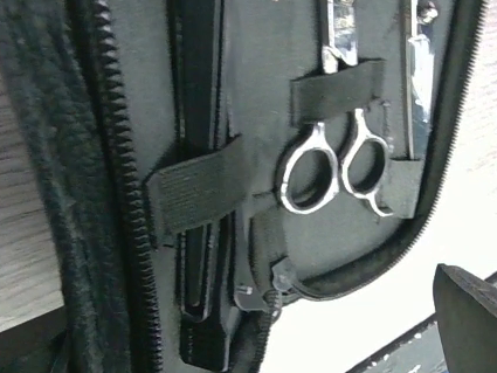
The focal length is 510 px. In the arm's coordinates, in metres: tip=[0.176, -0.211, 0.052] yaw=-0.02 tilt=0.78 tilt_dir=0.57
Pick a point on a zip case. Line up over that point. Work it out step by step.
Zip case: at (235, 61)
Spot straight below the gripper: (249, 236)
Offset right in the image ≈ 0.000 m
Offset up in the image ≈ 0.057 m
Image right, in the arm's axes = (cos(yaw), sin(yaw)) = (cos(-0.02), sin(-0.02)) = (1.000, -0.020)
Image up, in the arm's axes = (-sin(yaw), cos(yaw)) = (0.020, 1.000)
Move = offset right × image right + offset up × image up = 0.000 × (1.000, -0.020) + 0.057 × (0.020, 1.000) = (0.001, 0.057) m
Target = tip + move = (0.176, -0.211) + (0.001, 0.057) = (0.177, -0.154) m
Distance to move = √(0.001² + 0.057²) = 0.057 m
Already lined up (within 0.02 m)? 0.057 ≥ 0.02, so no
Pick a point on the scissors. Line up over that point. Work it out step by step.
Scissors: at (339, 50)
Spot straight below the gripper: (249, 236)
Offset right in the image ≈ 0.040 m
Offset up in the image ≈ 0.056 m
Image right, in the arm's axes = (cos(yaw), sin(yaw)) = (cos(-0.02), sin(-0.02)) = (1.000, -0.020)
Image up, in the arm's axes = (-sin(yaw), cos(yaw)) = (0.020, 1.000)
Move = offset right × image right + offset up × image up = 0.040 × (1.000, -0.020) + 0.056 × (0.020, 1.000) = (0.041, 0.055) m
Target = tip + move = (0.176, -0.211) + (0.041, 0.055) = (0.217, -0.156) m
Distance to move = √(0.041² + 0.055²) = 0.069 m
Already lined up (within 0.02 m)? 0.069 ≥ 0.02, so no
